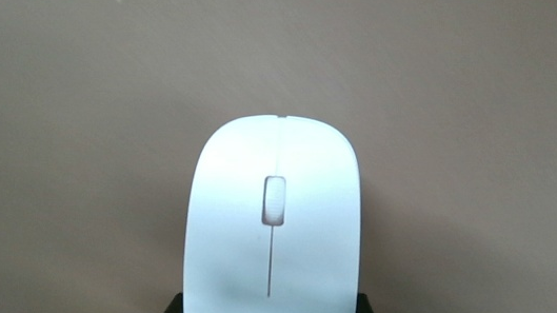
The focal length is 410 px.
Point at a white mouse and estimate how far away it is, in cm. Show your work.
Pixel: (273, 238)
Opposite edges: (184, 261), (358, 261)
Apparent span = 358 − 184 = 174 px
Real span ≈ 5.8 cm
Depth = focal length × real span ÷ apparent span = 410 × 5.8 ÷ 174 = 13.7 cm
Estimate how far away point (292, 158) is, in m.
0.138
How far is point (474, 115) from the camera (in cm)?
21.0
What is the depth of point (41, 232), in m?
0.219
